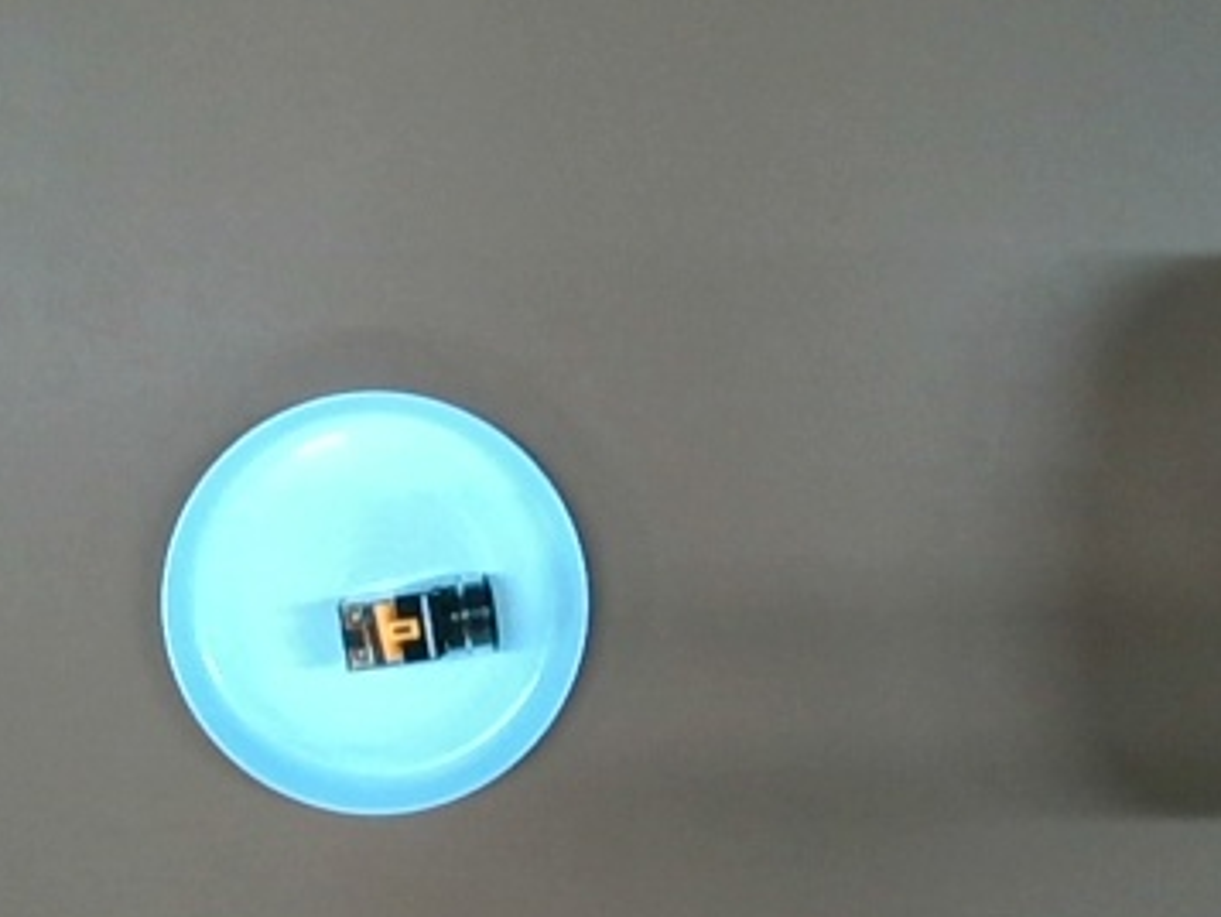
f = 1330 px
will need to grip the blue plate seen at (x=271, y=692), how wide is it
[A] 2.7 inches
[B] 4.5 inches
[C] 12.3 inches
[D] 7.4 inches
D

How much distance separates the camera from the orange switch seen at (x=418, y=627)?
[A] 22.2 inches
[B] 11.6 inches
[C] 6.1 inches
A

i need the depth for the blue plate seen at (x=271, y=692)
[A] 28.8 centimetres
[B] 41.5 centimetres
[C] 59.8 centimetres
C

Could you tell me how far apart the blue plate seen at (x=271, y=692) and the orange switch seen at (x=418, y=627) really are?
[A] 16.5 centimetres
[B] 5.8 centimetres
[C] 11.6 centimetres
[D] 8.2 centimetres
D

